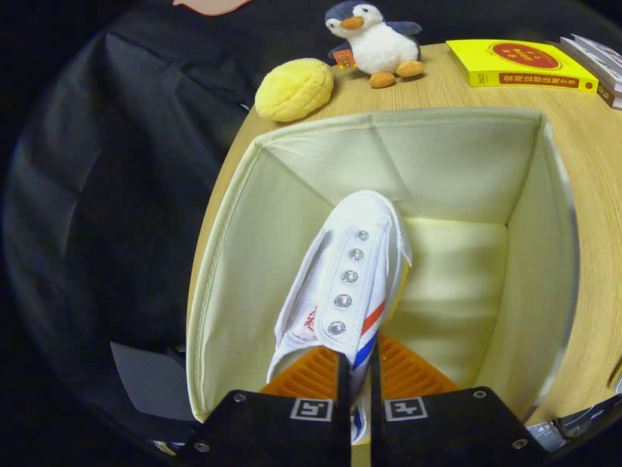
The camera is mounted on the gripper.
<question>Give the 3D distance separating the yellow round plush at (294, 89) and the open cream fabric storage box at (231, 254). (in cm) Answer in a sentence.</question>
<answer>That's roughly 37.5 centimeters.</answer>
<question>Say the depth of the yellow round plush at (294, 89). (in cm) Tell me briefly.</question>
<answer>About 37.8 centimeters.</answer>
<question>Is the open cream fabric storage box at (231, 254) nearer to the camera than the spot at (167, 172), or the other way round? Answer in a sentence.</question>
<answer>The open cream fabric storage box at (231, 254) is in front.</answer>
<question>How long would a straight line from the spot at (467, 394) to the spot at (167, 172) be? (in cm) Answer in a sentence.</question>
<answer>They're about 107.2 centimeters apart.</answer>
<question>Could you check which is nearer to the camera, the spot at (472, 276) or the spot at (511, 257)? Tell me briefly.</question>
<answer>The spot at (511, 257).</answer>
